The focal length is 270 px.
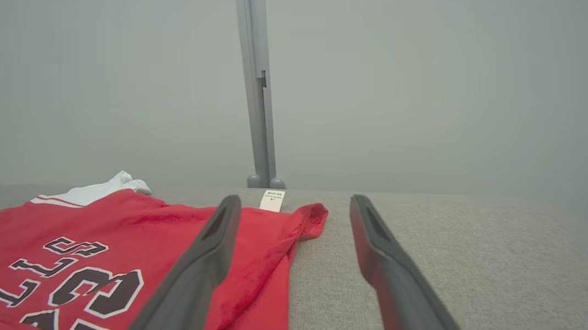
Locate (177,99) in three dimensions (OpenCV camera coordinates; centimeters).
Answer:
(-29.0, -16.3, 67.4)

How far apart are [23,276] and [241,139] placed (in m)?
0.509

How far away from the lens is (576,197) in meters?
0.607

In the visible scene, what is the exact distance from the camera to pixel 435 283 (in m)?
0.224

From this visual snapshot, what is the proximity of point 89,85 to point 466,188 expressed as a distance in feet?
3.198

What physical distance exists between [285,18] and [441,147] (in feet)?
1.431

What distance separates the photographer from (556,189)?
609mm

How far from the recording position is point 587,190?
0.597 meters

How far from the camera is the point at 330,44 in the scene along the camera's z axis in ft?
1.858

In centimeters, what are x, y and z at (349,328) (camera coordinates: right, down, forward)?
(3.9, 11.6, 18.6)

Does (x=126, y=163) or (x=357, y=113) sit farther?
(x=126, y=163)

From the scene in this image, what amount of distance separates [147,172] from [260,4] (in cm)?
54.1

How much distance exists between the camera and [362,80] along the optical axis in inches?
22.97

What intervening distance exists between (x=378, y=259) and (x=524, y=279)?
0.801 ft

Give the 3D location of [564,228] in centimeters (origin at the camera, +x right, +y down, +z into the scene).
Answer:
(31.1, 7.3, 30.1)

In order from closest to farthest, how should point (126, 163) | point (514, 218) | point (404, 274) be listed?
point (404, 274) → point (514, 218) → point (126, 163)

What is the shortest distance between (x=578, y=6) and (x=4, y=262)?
912 mm

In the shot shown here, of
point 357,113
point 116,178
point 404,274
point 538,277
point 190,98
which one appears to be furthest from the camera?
point 190,98

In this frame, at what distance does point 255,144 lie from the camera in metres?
0.698

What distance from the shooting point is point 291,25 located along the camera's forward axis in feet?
1.847

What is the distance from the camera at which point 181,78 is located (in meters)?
0.651

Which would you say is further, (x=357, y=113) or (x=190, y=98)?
(x=190, y=98)

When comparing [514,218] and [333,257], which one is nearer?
[333,257]
